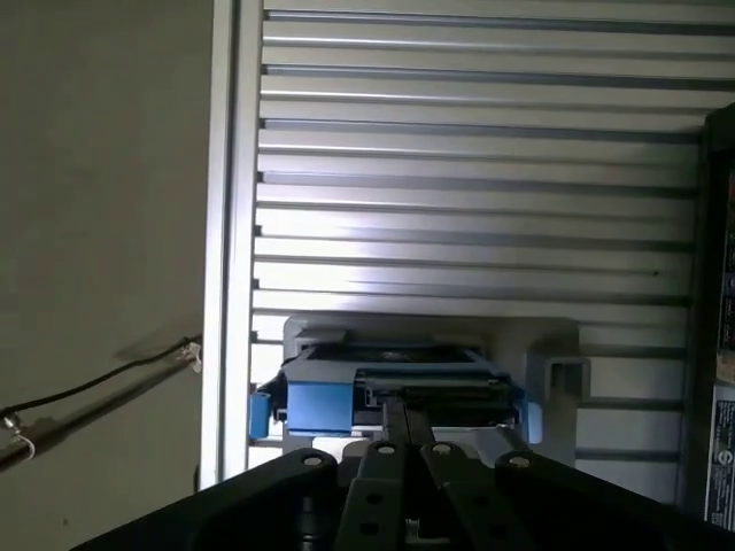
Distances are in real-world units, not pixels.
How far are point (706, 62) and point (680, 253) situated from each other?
5.55 inches

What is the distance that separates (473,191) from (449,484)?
0.270 m

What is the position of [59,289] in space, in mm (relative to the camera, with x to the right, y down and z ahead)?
(-790, 20, 1155)

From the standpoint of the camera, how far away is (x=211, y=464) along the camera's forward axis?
1.103 ft

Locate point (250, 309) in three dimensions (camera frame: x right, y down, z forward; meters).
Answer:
(-0.086, 0.020, 0.337)

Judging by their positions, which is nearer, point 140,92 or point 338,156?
point 338,156

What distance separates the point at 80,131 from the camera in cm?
114.5

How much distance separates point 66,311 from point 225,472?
1.052 m

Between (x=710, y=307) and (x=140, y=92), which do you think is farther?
(x=140, y=92)

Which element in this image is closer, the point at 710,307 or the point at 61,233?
the point at 710,307

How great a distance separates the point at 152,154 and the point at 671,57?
1.121 metres

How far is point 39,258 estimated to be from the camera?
1.160m

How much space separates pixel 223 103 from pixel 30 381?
1.183 metres

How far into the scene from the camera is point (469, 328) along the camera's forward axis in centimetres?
33.6

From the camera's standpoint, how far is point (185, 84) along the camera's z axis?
113.1cm

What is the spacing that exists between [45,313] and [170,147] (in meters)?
0.538

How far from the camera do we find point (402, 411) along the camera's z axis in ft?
0.506

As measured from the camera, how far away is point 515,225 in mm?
336

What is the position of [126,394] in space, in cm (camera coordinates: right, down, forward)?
(-60.9, 28.5, 114.5)

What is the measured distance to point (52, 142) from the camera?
1151 mm

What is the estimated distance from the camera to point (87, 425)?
1148 mm
